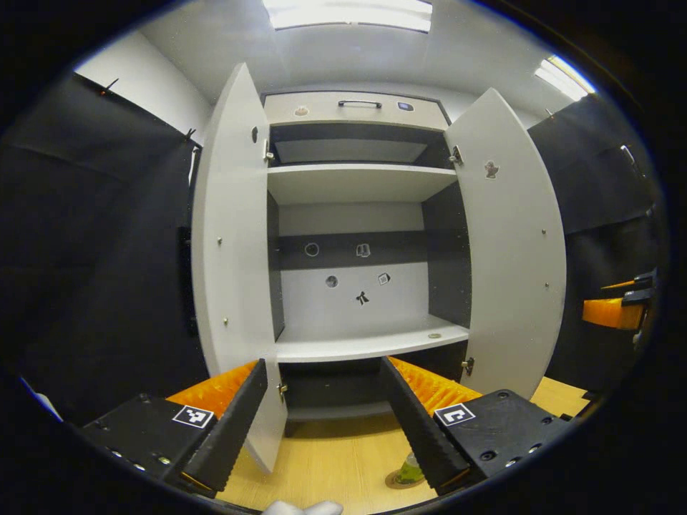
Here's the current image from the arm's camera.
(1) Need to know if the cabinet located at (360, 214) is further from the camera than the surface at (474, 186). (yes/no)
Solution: Yes
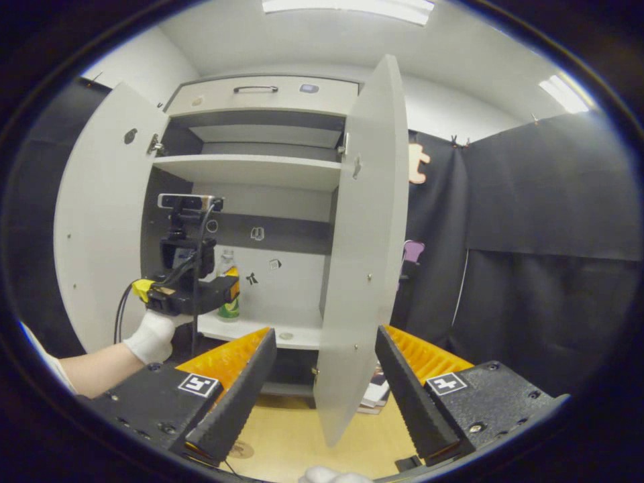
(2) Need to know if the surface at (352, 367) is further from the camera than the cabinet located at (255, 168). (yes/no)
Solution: No
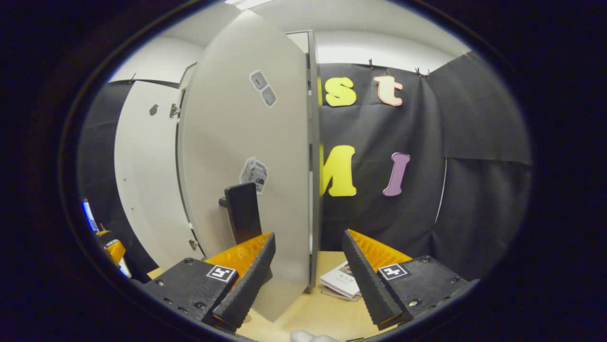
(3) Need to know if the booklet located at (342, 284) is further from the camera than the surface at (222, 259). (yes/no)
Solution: Yes
